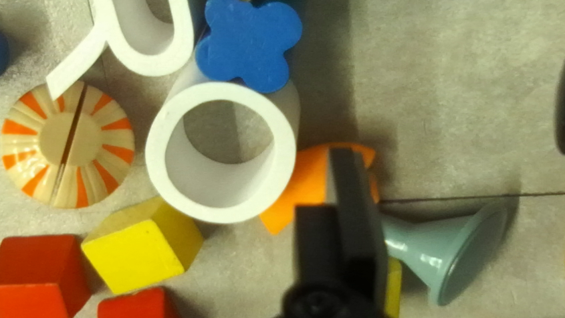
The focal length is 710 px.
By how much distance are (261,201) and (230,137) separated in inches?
1.79

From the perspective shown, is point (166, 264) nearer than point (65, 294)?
Yes

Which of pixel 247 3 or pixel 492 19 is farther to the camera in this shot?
pixel 492 19

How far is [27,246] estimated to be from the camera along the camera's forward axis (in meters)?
0.366

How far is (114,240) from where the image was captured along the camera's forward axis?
32.5 centimetres

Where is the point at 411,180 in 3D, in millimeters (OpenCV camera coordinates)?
(61, 10, 339)

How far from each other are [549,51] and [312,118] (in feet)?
0.343

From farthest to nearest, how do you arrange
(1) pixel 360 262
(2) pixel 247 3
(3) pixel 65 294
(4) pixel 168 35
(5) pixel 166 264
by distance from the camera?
(3) pixel 65 294 → (5) pixel 166 264 → (4) pixel 168 35 → (2) pixel 247 3 → (1) pixel 360 262

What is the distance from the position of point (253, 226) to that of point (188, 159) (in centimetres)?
5.4

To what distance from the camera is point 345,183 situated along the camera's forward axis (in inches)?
5.16

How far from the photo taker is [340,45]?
1.014ft

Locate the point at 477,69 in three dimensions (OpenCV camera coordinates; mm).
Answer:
(84, -39, 310)

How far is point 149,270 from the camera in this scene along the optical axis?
0.332 meters

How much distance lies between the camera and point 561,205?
1.112 feet

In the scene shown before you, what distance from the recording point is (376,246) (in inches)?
4.53

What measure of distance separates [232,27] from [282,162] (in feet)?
0.197

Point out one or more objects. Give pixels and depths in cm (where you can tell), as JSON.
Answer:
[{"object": "orange toy", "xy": [307, 185], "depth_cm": 31.4}, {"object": "blue clover-shaped block", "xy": [250, 39], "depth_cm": 26.8}, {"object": "grey-green funnel", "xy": [455, 251], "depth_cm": 30.6}, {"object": "white ring", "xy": [166, 159]}]

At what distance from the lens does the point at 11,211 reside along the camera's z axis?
364 mm
